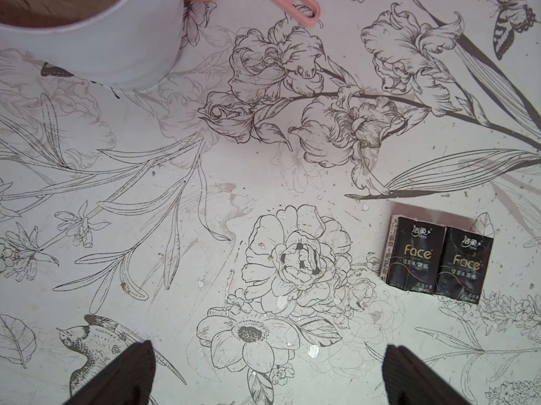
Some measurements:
Input: alignment move for the pink scoop at (288,1)?
Output: Right: 0.6in, up: 5.5in.
Input: The pink scoop at (288,1): how far in front of the fingers, along the direction the hand points?
Output: About 9.4in.
Input: What's the spacing between the jaw tips and the round white plant pot at (90,43)?
Output: About 6.7in.
